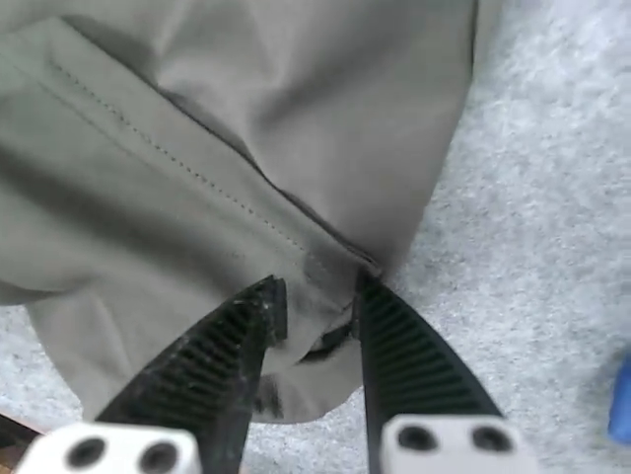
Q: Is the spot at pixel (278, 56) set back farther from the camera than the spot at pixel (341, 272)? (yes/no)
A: no
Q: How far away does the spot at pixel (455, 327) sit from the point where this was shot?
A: Looks like 6.6 inches.
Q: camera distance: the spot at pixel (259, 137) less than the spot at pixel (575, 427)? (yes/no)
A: yes
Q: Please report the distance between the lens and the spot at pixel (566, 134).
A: Its depth is about 5.0 inches.
